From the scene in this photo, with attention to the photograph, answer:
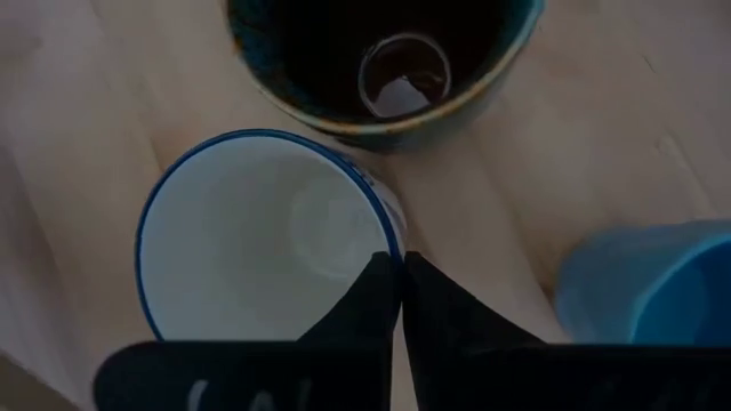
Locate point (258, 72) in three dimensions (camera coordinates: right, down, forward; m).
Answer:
(-0.036, -0.045, 0.122)

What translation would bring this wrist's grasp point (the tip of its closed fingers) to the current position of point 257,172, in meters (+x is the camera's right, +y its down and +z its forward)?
(-0.050, -0.032, 0.024)

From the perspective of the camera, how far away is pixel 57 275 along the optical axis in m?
0.264

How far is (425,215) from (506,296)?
0.064 metres

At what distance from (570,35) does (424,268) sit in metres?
0.182

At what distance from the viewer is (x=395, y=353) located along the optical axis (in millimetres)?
219

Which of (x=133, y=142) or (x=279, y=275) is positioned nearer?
(x=279, y=275)

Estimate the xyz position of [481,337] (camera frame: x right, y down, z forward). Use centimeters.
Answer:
(1.9, 2.1, 6.0)

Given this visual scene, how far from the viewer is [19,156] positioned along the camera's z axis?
270 mm

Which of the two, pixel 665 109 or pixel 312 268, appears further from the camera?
pixel 665 109

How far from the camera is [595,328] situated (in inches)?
5.24

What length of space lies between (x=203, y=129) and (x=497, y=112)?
0.184 m

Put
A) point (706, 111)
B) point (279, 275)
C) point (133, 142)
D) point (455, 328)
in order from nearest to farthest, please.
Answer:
point (455, 328) < point (279, 275) < point (706, 111) < point (133, 142)

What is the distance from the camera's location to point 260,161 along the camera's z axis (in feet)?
0.423

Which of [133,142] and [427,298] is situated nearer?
[427,298]

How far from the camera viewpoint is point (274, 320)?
5.64 inches

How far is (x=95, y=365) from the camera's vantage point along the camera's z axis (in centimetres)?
25.8

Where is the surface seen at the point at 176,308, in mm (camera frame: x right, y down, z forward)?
(-64, 33, 123)

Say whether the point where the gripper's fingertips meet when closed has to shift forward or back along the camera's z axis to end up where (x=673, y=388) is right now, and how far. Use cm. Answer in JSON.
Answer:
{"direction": "back", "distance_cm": 7.4}

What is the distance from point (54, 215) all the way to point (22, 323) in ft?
0.277

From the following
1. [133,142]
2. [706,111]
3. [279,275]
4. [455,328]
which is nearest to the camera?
[455,328]

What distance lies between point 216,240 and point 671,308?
0.730ft

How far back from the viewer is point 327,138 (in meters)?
0.226

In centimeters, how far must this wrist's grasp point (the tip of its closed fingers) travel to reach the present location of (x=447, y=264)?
11.1

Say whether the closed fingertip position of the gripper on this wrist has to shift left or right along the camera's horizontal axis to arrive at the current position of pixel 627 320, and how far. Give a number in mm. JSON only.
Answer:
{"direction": "right", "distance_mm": 72}

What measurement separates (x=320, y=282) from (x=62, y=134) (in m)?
0.239

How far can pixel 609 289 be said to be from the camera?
133 millimetres
